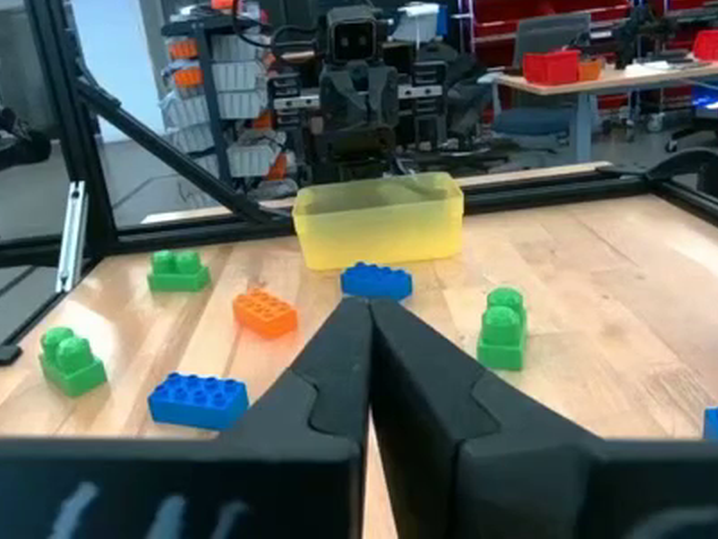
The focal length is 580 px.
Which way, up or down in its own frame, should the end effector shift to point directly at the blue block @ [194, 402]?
down
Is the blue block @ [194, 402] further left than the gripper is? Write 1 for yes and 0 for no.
1
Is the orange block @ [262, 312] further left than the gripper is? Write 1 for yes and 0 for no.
1
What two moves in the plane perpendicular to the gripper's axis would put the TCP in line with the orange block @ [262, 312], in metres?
0.050 m to the left, then 0.198 m down
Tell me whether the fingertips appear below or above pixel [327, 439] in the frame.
above
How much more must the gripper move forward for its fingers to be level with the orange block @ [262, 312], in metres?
approx. 0.351 m
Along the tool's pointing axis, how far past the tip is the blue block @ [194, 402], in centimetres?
approx. 23.1 cm
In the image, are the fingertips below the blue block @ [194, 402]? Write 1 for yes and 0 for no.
0
